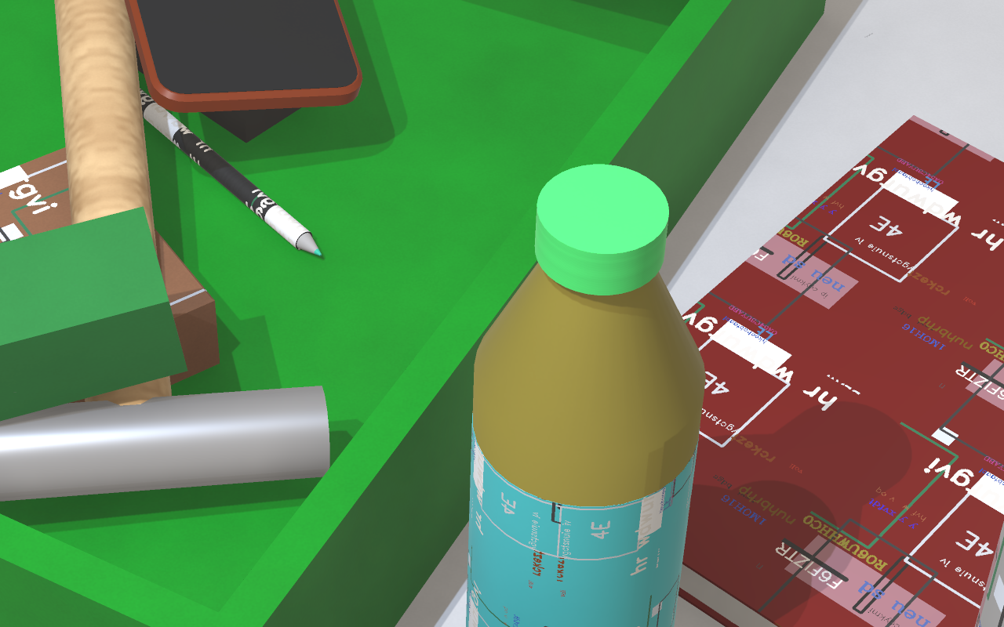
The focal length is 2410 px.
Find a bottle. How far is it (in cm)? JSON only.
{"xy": [585, 420], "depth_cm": 56.1}
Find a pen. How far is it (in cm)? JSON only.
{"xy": [227, 175], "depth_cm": 79.9}
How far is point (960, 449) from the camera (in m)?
0.71
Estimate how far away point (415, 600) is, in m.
0.69
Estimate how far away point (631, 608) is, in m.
0.61
